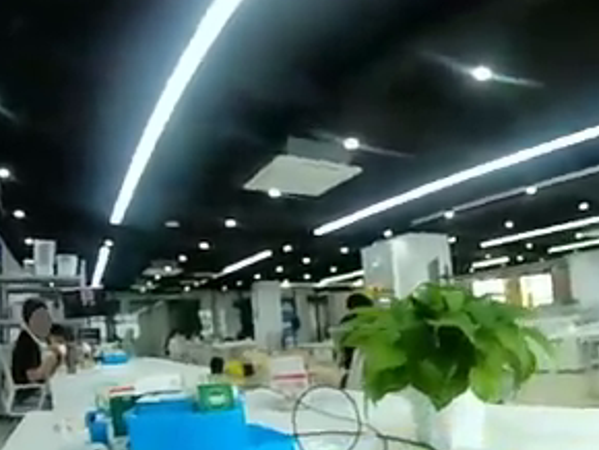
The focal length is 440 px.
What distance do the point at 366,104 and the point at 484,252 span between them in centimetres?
222.5

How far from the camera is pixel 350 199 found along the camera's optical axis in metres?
5.089

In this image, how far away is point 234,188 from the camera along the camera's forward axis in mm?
5078

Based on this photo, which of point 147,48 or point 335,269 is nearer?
point 147,48

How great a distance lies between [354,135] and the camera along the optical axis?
3979mm

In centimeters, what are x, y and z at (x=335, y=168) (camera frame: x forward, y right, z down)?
(422.8, 34.0, -55.0)

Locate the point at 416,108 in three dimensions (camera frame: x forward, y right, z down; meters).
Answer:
(3.513, 0.941, -0.999)

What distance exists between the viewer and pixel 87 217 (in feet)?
18.338

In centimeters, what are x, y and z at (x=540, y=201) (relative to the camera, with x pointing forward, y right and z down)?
(427.6, 260.0, -30.8)

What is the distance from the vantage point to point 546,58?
2693mm

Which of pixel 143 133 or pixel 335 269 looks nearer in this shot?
pixel 143 133

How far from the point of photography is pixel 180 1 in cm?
235.0

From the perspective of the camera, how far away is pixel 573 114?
3.249 m

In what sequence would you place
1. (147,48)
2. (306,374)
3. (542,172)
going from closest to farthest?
(306,374), (147,48), (542,172)

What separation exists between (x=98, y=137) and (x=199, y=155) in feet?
3.551

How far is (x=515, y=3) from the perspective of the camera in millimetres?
2264

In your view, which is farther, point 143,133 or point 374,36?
point 143,133

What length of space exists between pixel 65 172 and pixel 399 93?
358.3cm

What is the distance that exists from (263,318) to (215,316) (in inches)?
34.93

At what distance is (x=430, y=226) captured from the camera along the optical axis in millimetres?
4866

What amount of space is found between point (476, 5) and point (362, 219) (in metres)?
3.096

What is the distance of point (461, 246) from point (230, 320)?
308.9cm

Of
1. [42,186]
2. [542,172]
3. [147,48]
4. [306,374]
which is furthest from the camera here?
[42,186]
